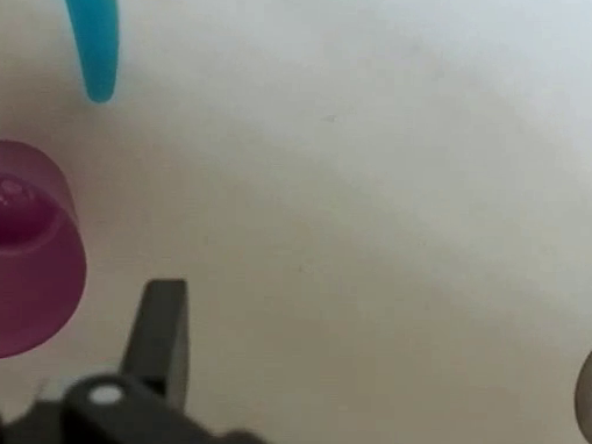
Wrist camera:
Query: Please determine how far apart the spot at (459, 37) and the spot at (490, 181) are. In metres, please. Reply in plain English.
Result: Around 0.075 m.
Query: Kindly provide the distance between the spot at (251, 41) and the spot at (484, 101). In metres, please. Reply in plain English.
Result: approx 0.115 m
Query: Give me the depth of the spot at (447, 16). In metres, please. Reply in plain English.
Result: Roughly 0.392 m.
Query: What's the distance from my viewpoint to the spot at (251, 41) (metres)? Reply in plain English.
Result: It's roughly 0.381 m from the lens.
Query: Estimate the distance that separates the spot at (447, 16) and the spot at (91, 152). In metres, please. Reply in plain English.
Result: Approximately 0.174 m.
Query: Does the gap between the lens and the spot at (429, 186) exceed 0.17 m?
Result: Yes.
Query: Let me know the depth of the spot at (490, 181). In metres, please. Reply in plain English.
Result: 0.427 m from the camera.
Query: Estimate depth: the spot at (459, 37). In metres, please. Reply in plain English.
Result: 0.396 m or so.
